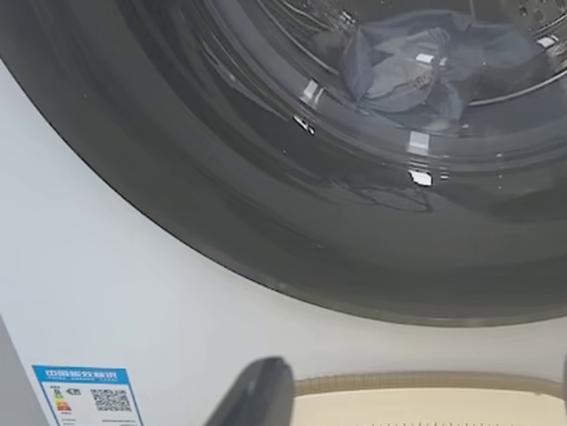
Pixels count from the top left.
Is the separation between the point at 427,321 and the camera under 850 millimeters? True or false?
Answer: true
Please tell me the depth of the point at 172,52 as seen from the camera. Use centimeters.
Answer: approx. 36.6 centimeters
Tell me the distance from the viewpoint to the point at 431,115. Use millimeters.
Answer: approx. 432 millimeters
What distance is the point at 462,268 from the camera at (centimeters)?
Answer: approx. 39.4 centimeters
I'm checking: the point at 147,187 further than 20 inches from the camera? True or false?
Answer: false
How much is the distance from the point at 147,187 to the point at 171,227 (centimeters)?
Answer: approx. 2.8 centimeters
